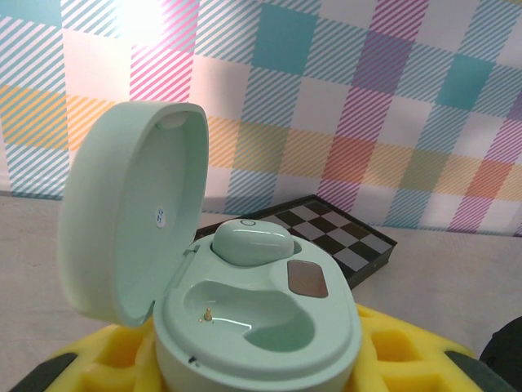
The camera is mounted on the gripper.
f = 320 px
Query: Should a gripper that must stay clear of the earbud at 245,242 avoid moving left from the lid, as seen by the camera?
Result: no
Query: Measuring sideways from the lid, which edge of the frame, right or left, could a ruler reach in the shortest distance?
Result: left
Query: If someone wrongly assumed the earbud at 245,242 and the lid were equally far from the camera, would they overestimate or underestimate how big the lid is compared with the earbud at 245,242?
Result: overestimate
